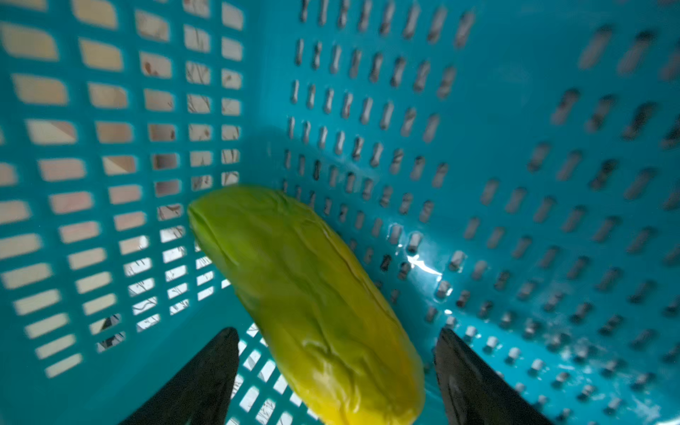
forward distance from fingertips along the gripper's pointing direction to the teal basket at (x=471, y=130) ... 2.7 centimetres
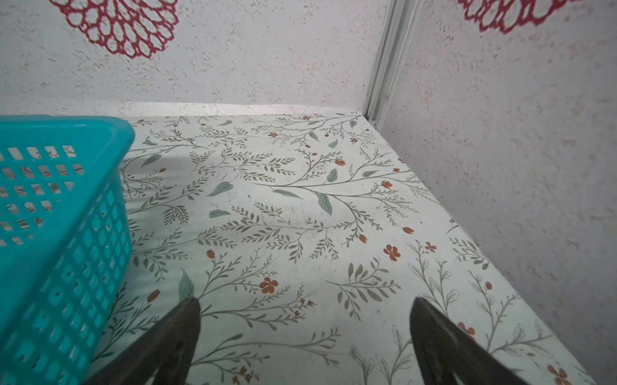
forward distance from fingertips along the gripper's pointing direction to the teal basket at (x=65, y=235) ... 1.1 centimetres
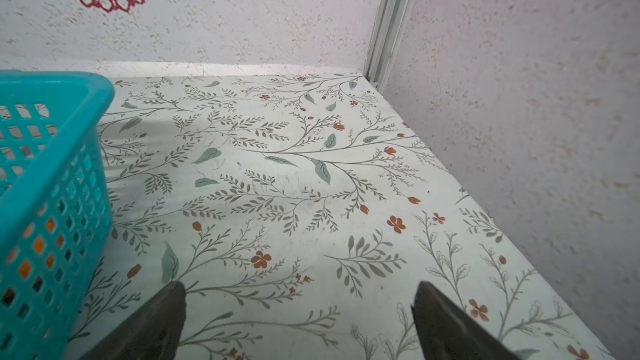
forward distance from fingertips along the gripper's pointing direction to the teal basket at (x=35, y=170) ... 2.3 centimetres
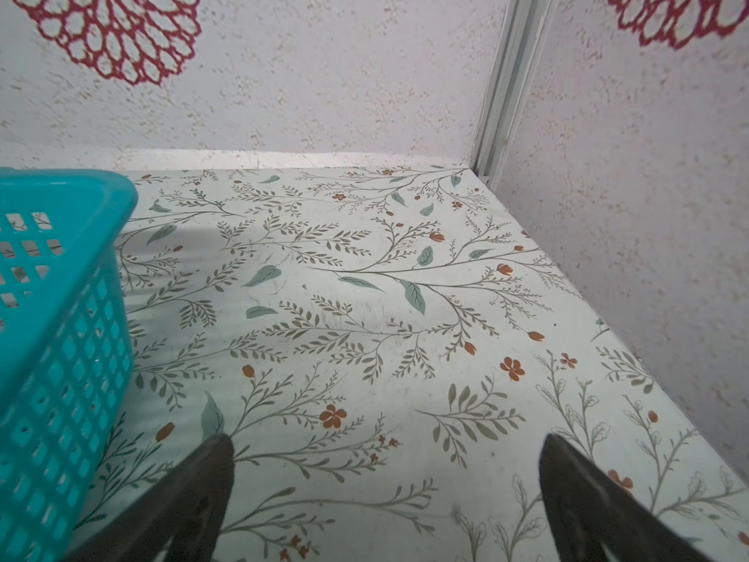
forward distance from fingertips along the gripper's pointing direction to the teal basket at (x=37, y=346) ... 1.1 centimetres
